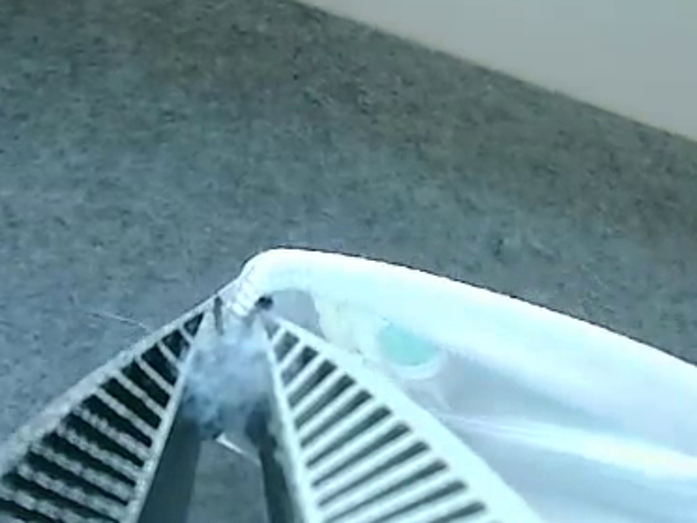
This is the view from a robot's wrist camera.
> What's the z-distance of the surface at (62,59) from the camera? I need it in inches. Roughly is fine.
15 inches
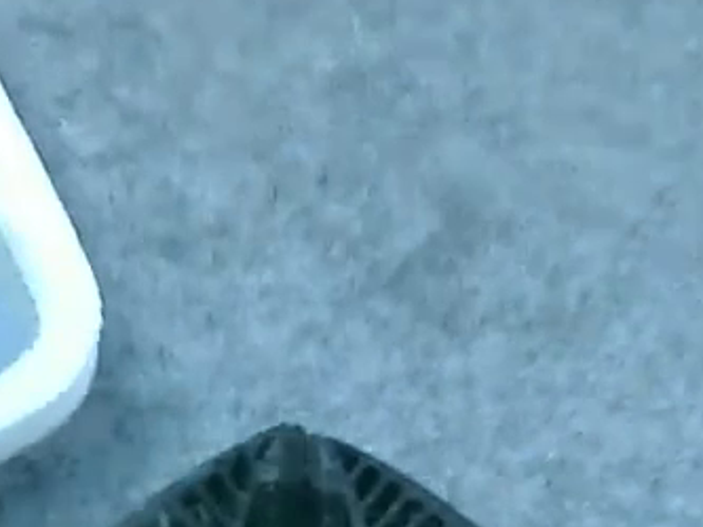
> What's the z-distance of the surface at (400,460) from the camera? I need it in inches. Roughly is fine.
8 inches
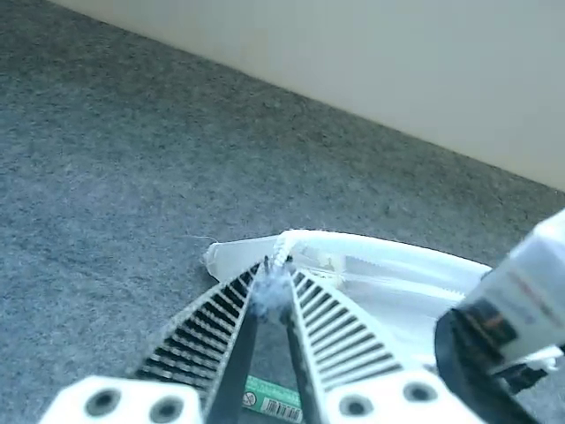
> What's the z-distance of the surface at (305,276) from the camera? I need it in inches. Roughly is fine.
5 inches
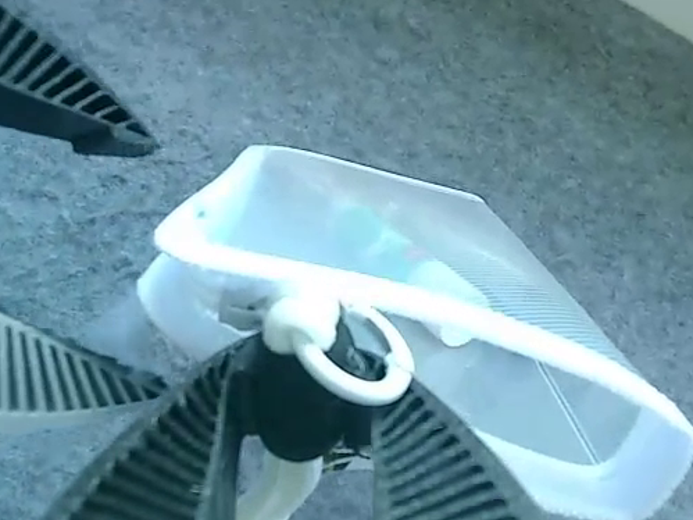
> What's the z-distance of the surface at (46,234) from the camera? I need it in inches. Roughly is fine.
11 inches
